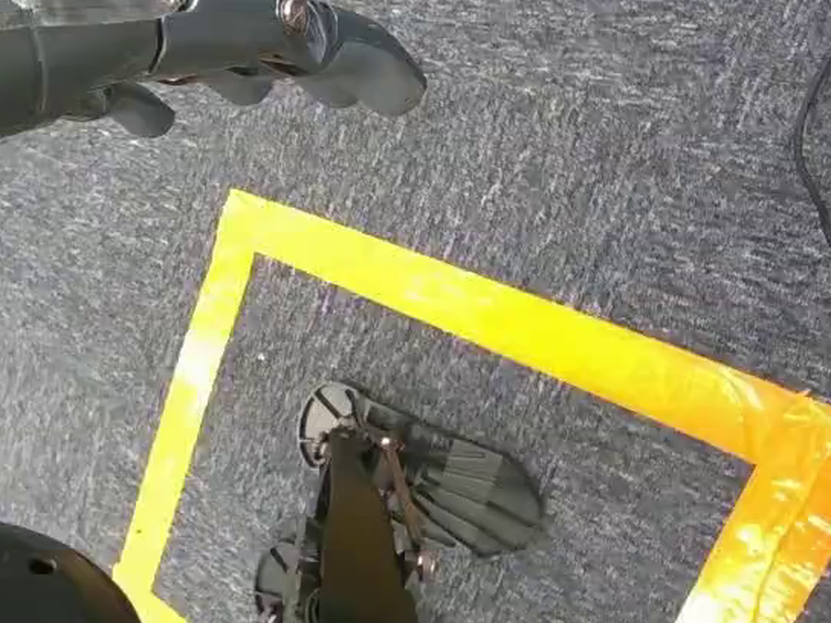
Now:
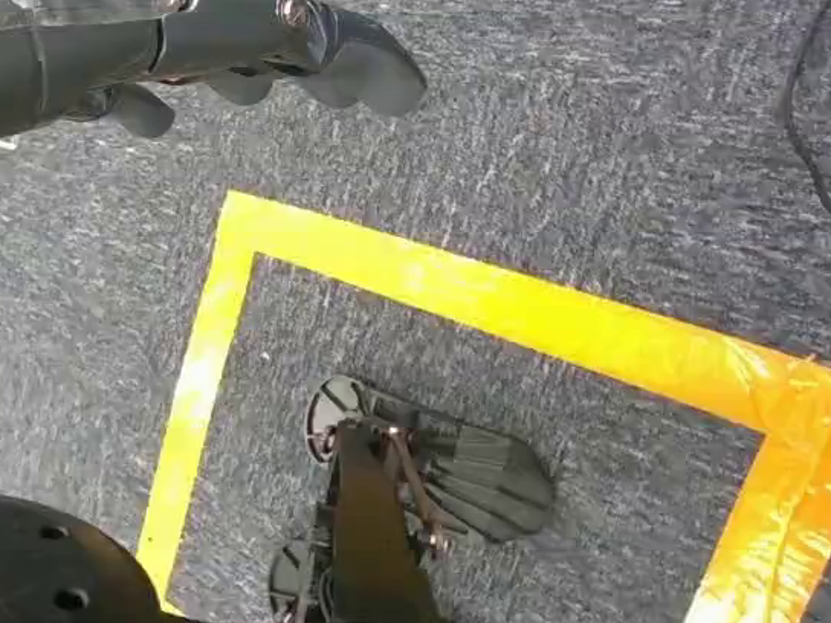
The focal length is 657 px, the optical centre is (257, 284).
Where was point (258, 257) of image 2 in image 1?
[259, 257]
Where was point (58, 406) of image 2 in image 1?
[52, 395]
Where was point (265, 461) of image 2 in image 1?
[256, 462]
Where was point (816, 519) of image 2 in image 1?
[801, 552]
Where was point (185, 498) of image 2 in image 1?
[175, 493]
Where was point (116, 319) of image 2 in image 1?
[113, 312]
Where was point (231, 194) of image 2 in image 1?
[233, 193]
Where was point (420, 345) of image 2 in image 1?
[416, 356]
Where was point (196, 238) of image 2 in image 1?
[196, 235]
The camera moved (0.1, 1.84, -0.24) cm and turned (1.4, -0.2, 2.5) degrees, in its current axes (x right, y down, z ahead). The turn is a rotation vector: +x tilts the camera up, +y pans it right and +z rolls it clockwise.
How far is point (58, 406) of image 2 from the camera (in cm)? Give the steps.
In image 1: (52, 395)
Lens distortion: small
Corrected for the turn = (52, 395) rotated by (-1.4, 0.2, -2.5) degrees = (59, 420)
Shift in y = 420 − 406 = 14 px
Pixels from centre = 420 − 284 = 136 px
Depth = (focal length × move down − pixels from centre × move ahead) ÷ shift = (657 × 1.84 − 136 × (-0.24)) ÷ 14 = (1208.88 − (-32.64)) ÷ 14 = 1241.52 ÷ 14 = 88.7 cm
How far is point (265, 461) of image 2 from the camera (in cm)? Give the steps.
In image 1: (256, 462)
Lens distortion: small
Corrected for the turn = (256, 462) rotated by (-1.4, 0.2, -2.5) degrees = (266, 479)
Shift in y = 479 − 461 = 18 px
Pixels from centre = 479 − 284 = 195 px
Depth = (focal length × move down − pixels from centre × move ahead) ÷ shift = (657 × 1.84 − 195 × (-0.24)) ÷ 18 = (1208.88 − (-46.8)) ÷ 18 = 1255.68 ÷ 18 = 69.8 cm
